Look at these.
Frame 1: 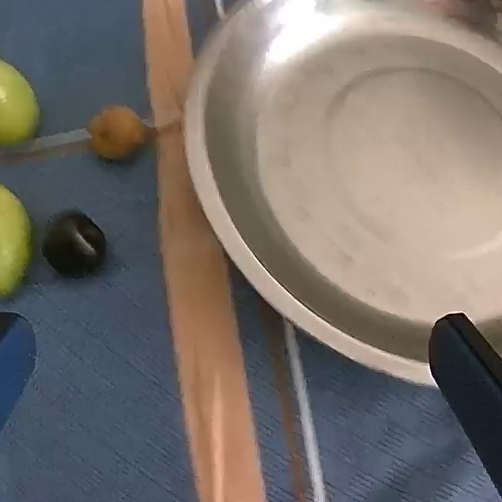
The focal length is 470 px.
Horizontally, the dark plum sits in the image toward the left.
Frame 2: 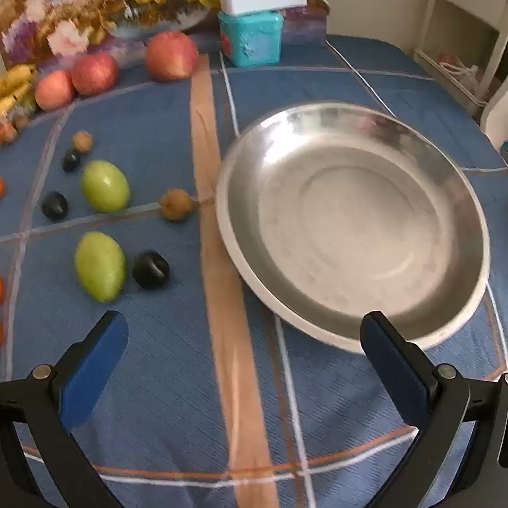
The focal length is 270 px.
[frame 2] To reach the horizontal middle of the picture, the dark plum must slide right.
